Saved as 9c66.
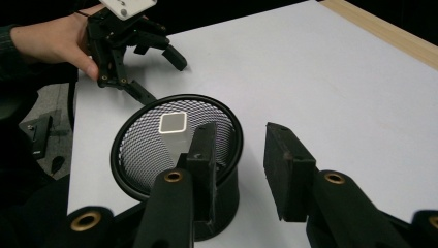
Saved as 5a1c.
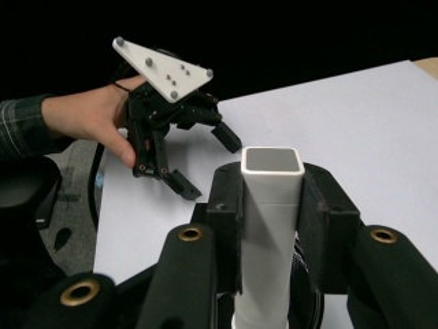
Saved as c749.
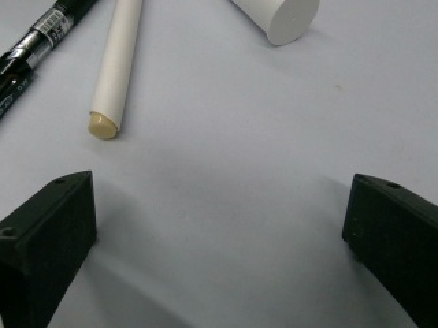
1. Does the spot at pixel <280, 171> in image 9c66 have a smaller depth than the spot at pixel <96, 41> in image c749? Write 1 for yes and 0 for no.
1
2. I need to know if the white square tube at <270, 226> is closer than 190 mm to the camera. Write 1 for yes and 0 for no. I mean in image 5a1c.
1
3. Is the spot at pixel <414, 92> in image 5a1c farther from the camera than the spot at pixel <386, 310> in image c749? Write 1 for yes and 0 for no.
1
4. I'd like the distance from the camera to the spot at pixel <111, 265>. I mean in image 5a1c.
293 mm.
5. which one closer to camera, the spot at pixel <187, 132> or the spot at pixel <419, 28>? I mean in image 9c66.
The spot at pixel <187, 132>.
